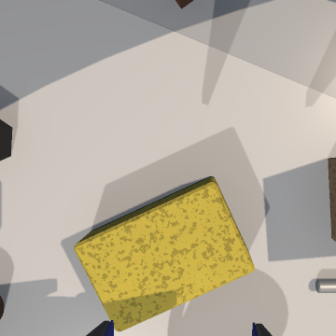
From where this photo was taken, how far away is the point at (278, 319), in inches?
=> around 11 inches
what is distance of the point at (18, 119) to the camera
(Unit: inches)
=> around 11 inches
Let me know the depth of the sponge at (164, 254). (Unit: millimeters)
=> around 250 millimeters
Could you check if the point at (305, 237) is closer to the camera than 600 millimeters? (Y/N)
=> Y
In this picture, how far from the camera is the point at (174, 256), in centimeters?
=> around 25 centimeters
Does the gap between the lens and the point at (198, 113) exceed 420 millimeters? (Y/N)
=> N
